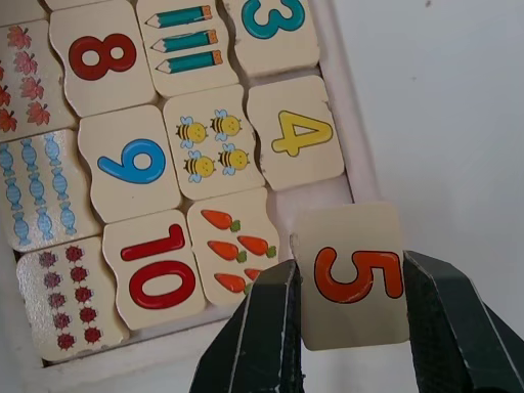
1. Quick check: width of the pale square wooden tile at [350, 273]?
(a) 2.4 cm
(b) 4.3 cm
a
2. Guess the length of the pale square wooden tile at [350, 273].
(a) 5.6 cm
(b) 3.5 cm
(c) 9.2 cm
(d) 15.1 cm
b
